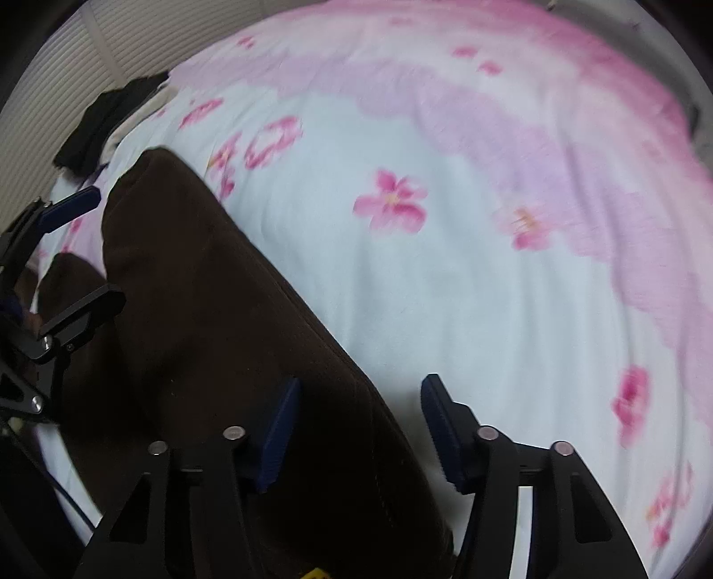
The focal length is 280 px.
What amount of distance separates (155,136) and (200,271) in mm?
372

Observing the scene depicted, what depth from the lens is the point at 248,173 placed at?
206 millimetres

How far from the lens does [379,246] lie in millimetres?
167

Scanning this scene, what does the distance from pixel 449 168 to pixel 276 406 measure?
7.87 inches

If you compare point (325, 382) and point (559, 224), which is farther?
point (559, 224)

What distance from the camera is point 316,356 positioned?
0.454 feet

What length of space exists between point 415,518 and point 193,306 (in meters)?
0.19

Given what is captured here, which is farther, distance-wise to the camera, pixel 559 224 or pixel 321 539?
pixel 559 224

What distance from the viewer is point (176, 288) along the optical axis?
0.17m

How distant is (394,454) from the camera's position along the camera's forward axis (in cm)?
11.3

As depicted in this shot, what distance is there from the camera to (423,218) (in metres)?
0.17

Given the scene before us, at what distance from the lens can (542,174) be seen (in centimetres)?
19.2

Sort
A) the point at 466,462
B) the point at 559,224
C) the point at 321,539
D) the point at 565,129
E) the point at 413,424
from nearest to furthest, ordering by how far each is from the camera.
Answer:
the point at 466,462 → the point at 321,539 → the point at 413,424 → the point at 559,224 → the point at 565,129

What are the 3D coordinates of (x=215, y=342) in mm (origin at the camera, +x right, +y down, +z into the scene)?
(-92, 23, 156)

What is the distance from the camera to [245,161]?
213 mm

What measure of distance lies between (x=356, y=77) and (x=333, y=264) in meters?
0.26

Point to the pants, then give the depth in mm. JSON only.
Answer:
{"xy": [214, 320], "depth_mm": 160}

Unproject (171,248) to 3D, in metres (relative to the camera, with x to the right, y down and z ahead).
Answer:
(-0.157, -0.048, 0.185)
